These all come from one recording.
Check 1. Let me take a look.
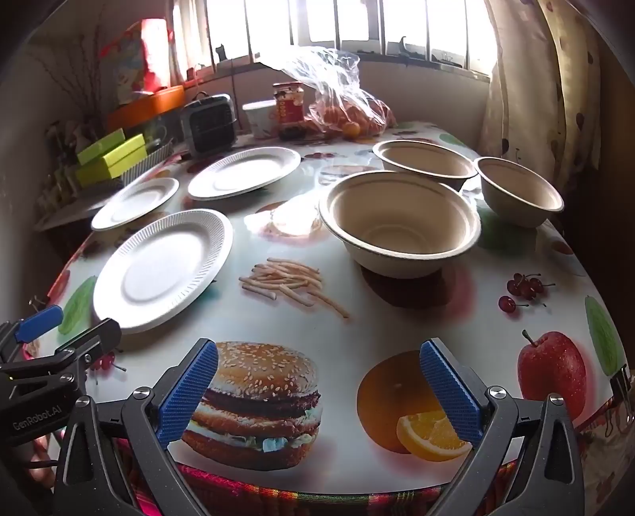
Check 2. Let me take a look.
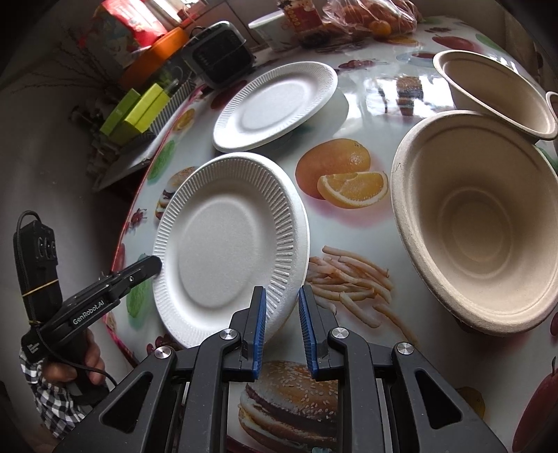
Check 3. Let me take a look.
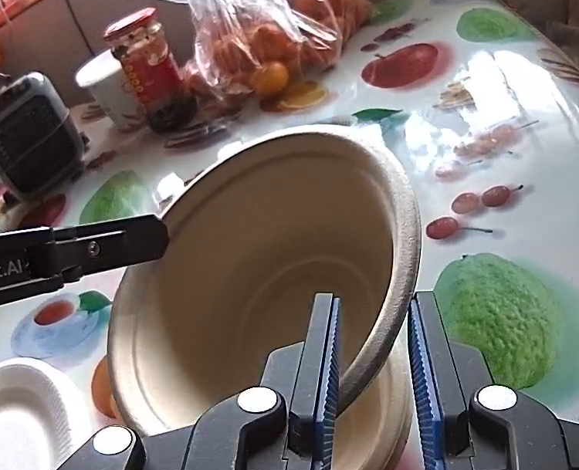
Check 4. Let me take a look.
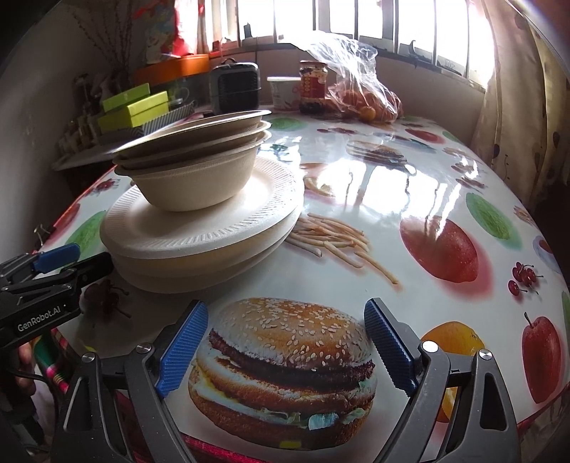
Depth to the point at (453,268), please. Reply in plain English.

Roughly 13.4 centimetres.

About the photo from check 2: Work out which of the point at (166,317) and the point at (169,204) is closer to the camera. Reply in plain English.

That's the point at (166,317).

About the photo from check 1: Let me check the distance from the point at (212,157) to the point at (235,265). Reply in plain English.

The distance is about 37.7 centimetres.

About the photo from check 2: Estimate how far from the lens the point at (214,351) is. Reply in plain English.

Roughly 6.9 centimetres from the viewpoint.

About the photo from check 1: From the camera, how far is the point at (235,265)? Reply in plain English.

The depth is 21.0 centimetres.

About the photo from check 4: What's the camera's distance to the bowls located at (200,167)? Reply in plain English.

Looks like 11.1 centimetres.

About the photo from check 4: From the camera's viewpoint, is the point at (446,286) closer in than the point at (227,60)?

Yes

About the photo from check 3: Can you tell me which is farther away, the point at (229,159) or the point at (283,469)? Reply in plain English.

Looks like the point at (229,159).

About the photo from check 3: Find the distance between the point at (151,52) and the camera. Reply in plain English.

Approximately 47.4 centimetres.

